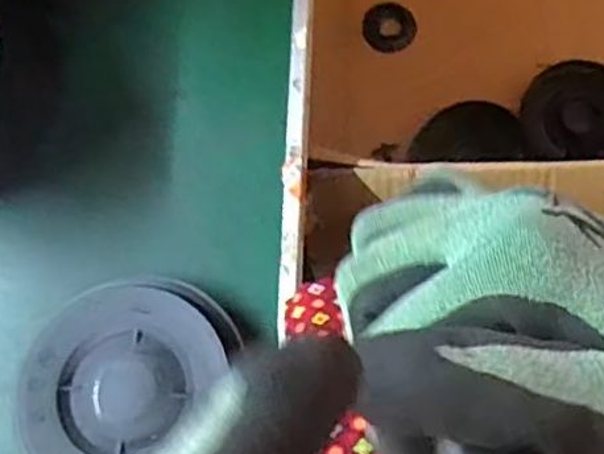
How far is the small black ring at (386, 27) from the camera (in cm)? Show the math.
Edges: (361, 27), (417, 27)
True span ≈ 6.6 cm
Span in the image = 417 - 361 = 56 px
Focal length ≈ 760 px
Depth = focal length * true span / span in the image = 760 * 6.6 / 56 = 89.6 cm
